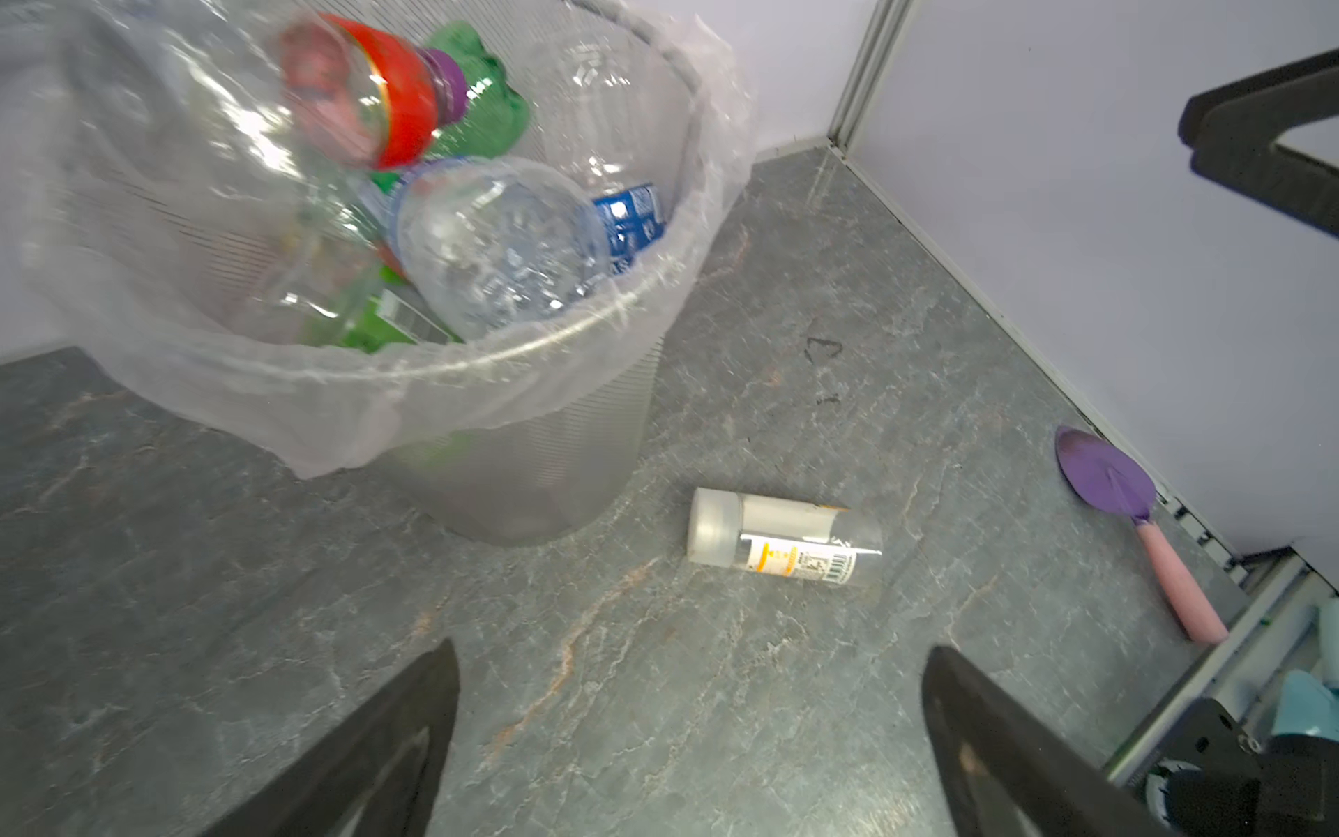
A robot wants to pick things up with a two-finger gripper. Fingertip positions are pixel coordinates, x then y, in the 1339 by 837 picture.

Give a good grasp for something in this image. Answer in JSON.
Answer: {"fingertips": [[776, 489], [789, 601]]}

